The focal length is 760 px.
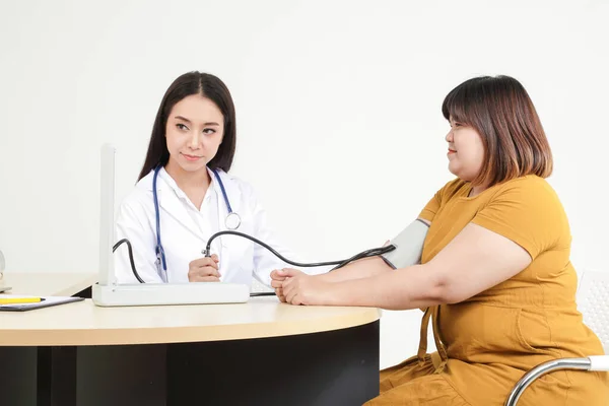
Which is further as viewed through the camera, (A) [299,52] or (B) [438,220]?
(A) [299,52]

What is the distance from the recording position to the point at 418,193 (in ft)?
12.9

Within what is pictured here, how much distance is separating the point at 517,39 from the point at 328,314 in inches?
113

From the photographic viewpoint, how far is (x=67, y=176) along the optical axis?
3863mm

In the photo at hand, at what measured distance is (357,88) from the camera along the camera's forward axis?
3945 millimetres

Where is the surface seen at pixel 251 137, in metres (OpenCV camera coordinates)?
(-0.27, -0.34, 3.89)

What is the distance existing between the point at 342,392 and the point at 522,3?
2.85 m

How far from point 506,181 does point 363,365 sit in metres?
0.54

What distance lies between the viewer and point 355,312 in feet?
5.08

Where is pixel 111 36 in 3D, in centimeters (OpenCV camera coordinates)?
(-99, -85, 387)

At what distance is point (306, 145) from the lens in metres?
3.93

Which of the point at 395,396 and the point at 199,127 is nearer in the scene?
the point at 395,396

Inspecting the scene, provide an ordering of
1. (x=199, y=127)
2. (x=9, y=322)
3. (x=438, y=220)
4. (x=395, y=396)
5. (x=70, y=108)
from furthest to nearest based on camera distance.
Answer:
(x=70, y=108), (x=199, y=127), (x=438, y=220), (x=395, y=396), (x=9, y=322)

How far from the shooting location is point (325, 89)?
3.94 metres

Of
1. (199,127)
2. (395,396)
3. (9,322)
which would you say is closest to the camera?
(9,322)

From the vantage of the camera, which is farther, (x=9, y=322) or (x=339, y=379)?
(x=339, y=379)

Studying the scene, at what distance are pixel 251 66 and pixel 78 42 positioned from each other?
0.89 m

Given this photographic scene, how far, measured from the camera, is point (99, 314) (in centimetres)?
148

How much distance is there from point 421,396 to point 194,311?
1.67 feet

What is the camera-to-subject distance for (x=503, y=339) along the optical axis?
1596 mm

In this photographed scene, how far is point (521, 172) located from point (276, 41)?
2421 millimetres

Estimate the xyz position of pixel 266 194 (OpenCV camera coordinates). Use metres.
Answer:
(-0.20, -0.04, 3.89)

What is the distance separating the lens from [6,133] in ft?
12.6
